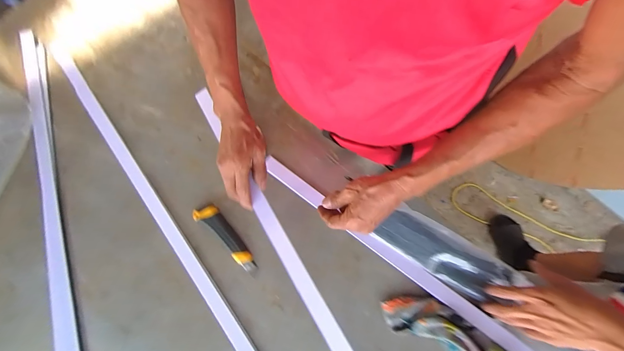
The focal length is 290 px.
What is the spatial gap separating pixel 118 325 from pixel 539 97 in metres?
0.722

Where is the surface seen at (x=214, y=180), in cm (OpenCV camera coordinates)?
(-19.2, 1.1, 56.3)

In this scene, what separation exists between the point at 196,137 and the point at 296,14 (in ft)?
1.320

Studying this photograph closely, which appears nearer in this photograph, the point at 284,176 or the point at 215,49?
the point at 215,49

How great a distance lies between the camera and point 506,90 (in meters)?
0.333

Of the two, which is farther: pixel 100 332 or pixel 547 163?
pixel 547 163

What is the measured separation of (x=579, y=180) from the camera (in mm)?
1093

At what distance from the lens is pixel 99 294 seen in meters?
0.520

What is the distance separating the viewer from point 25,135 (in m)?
0.572

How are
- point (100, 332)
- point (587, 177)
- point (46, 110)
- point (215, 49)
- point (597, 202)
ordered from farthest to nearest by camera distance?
point (597, 202) > point (587, 177) > point (46, 110) > point (100, 332) > point (215, 49)

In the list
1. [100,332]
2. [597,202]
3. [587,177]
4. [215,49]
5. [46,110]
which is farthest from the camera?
[597,202]

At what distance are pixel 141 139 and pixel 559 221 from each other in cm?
162.8

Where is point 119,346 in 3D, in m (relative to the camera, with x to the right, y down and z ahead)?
(-0.346, 0.307, 0.511)

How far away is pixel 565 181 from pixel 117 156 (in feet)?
4.935

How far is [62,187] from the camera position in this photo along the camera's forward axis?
55.5cm

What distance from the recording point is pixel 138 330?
52.4 cm

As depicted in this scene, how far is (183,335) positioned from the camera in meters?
0.496

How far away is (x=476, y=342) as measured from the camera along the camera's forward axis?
0.467 meters

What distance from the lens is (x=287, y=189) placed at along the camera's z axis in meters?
0.553

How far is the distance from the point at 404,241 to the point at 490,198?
1.026 meters

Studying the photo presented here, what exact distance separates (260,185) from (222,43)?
0.218 m

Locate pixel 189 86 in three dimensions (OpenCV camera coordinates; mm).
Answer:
(-259, -187, 601)

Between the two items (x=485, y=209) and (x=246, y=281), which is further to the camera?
(x=485, y=209)
